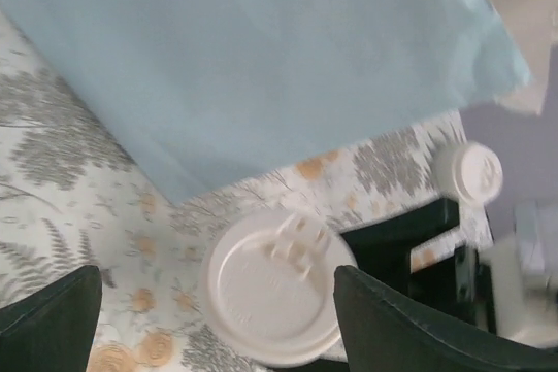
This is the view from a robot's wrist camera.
What does the white-lidded pale paper cup near (468,170) measure across?
Answer:
Around 9.6 centimeters across.
depth of the white-lidded pale paper cup near (468,170)
Answer:
Maybe 60.0 centimeters.
Say the depth of the lid near (273,259).
Answer:
The lid near (273,259) sits about 25.2 centimeters away.
